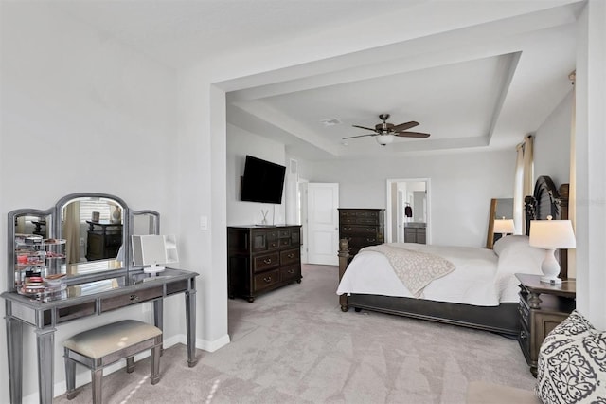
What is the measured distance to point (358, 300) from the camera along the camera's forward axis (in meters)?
4.08

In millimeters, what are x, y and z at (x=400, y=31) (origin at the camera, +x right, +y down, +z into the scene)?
(666, -1166, 2314)

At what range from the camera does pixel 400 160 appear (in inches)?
296

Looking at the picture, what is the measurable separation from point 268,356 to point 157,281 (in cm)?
116

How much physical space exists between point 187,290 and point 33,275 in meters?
1.01

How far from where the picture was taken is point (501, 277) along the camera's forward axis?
133 inches

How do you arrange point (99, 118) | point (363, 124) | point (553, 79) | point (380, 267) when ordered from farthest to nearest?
point (363, 124) > point (380, 267) > point (553, 79) > point (99, 118)

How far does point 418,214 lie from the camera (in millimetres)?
10547

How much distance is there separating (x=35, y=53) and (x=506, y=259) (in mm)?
4297

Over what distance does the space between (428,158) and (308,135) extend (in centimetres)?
292

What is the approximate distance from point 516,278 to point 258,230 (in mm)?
3159

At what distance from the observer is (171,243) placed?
9.66ft

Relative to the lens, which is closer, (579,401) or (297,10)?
(579,401)

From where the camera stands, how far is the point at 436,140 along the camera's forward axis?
21.8ft

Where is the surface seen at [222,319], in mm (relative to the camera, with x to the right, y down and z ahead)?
(-765, 1117, 3225)

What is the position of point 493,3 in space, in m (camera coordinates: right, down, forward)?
(1.16, -1.20, 2.05)

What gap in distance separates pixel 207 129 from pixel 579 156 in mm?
2754

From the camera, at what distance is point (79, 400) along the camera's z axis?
2260mm

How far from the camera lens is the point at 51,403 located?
6.15ft

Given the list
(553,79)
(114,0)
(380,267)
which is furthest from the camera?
(380,267)

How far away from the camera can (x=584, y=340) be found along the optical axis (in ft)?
4.48

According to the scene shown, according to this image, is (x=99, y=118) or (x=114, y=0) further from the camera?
(x=99, y=118)

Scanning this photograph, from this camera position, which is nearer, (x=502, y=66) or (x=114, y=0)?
(x=114, y=0)
